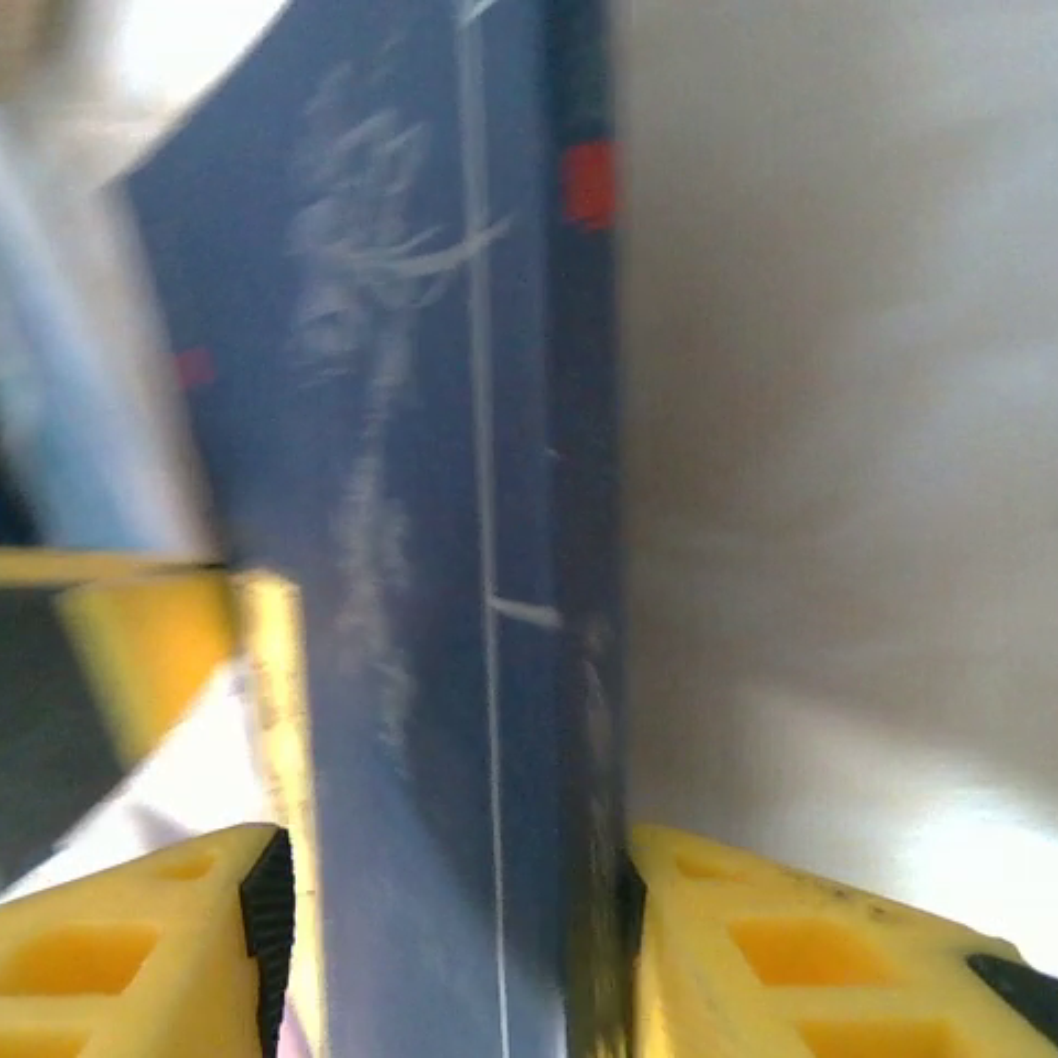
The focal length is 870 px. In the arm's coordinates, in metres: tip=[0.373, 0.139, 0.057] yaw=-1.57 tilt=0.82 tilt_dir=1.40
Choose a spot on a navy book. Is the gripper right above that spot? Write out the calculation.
Navy book: at (378, 219)
Going straight down, the gripper lands at: (461, 855)
Error right in the image: about -0.016 m
Error up in the image: about 0.066 m
Image right, in the arm's axes = (cos(yaw), sin(yaw)) = (cos(-1.57), sin(-1.57)) = (0.001, -1.000)
Image up, in the arm's axes = (-sin(yaw), cos(yaw)) = (1.000, 0.001)
Move = error right * image right + error up * image up = -0.016 * (0.001, -1.000) + 0.066 * (1.000, 0.001) = (0.066, 0.016) m
Target = tip + move = (0.373, 0.139) + (0.066, 0.016) = (0.439, 0.155) m
Distance to move = sqrt(0.066^2 + 0.016^2) = 0.068 m
Lined up (within 0.02 m)? 0.068 >= 0.02, so no
